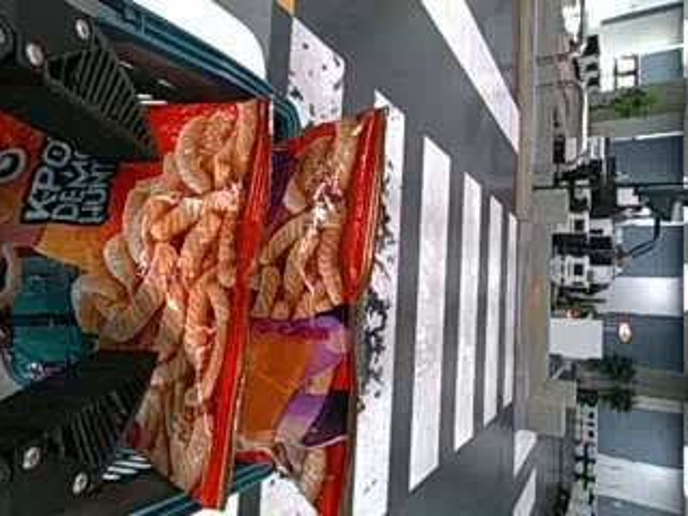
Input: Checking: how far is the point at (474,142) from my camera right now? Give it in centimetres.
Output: Close to 407.8 cm.
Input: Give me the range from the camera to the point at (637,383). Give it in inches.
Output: Estimated at 478.5 in.
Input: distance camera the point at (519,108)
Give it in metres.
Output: About 5.913 m from the camera.
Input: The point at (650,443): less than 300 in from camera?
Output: no
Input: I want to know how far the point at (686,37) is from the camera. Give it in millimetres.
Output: Roughly 11460 mm.
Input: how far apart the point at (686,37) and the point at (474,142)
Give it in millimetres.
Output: Just about 11003 mm.
